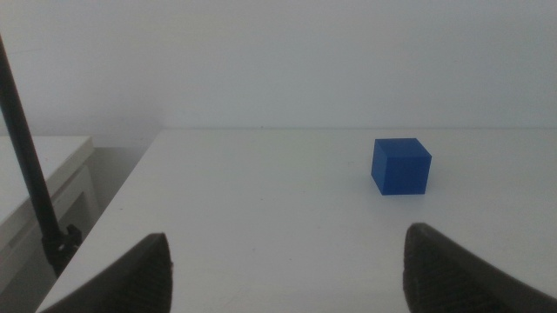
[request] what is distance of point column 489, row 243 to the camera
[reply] about 388 millimetres
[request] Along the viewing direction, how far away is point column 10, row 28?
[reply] about 586 millimetres
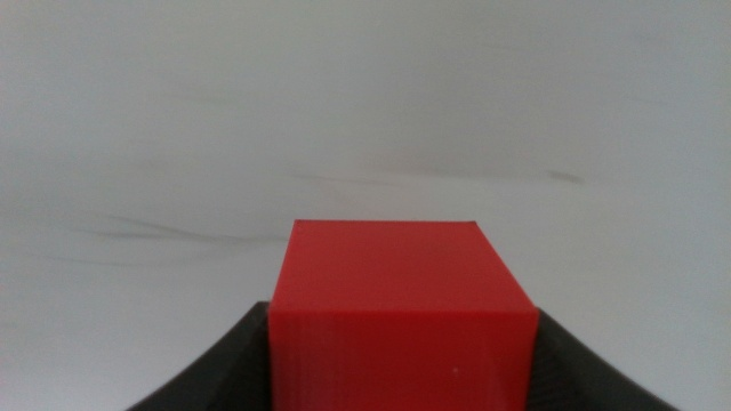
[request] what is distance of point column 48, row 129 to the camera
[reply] about 195 millimetres
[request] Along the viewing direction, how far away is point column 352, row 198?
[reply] about 209 millimetres
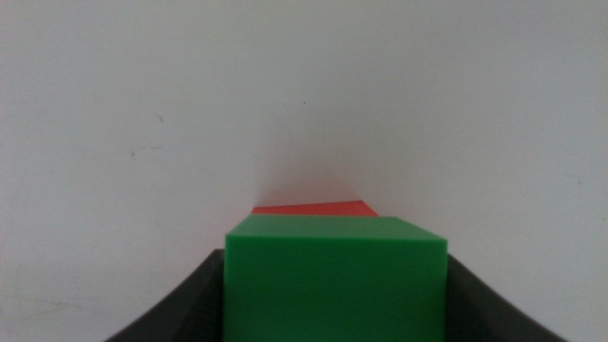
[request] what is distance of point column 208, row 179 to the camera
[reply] about 189 millimetres
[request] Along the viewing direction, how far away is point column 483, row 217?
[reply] about 201 millimetres
